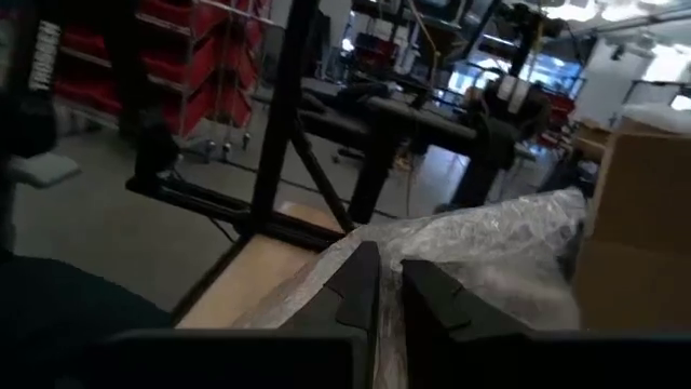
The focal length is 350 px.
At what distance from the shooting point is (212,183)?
253.5 centimetres

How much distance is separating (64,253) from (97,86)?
158.0 cm

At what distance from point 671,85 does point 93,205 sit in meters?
6.05

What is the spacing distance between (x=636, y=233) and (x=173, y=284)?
1700 mm

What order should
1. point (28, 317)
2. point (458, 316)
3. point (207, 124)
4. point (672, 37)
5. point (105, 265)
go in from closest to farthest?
point (458, 316) → point (28, 317) → point (105, 265) → point (207, 124) → point (672, 37)

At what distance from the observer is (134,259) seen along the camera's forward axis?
167.0cm

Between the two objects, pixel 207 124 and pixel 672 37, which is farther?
pixel 672 37

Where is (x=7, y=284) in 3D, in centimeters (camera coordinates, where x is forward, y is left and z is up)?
(52.0, 51.2, -13.2)

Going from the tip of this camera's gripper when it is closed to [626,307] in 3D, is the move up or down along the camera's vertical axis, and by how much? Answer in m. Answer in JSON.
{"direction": "down", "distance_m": 0.094}

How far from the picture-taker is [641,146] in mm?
321

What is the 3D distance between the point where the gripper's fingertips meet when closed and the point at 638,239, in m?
0.36

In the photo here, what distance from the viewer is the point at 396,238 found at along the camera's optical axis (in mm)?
106

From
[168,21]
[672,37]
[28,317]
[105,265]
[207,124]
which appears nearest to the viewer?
[28,317]

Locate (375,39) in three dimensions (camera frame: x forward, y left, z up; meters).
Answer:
(4.015, -0.294, 1.792)

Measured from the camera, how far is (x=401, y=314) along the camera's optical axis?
0.273 feet

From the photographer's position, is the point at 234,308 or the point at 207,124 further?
the point at 207,124

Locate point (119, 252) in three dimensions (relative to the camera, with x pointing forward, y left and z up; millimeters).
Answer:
(1689, 1117, -273)

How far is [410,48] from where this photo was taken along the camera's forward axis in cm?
386.2

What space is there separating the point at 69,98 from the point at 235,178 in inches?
54.08

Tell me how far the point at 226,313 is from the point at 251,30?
2.81 m

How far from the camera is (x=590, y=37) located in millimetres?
4530

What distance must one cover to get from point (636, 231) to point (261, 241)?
1.857 ft

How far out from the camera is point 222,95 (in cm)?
288.4

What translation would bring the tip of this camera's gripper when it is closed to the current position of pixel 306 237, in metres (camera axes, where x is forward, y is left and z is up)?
(0.596, 0.097, -0.064)

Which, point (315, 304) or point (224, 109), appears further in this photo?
point (224, 109)

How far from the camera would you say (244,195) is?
251.1 centimetres

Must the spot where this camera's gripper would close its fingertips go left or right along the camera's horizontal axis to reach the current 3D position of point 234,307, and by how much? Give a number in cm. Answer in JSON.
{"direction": "left", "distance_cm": 17.7}
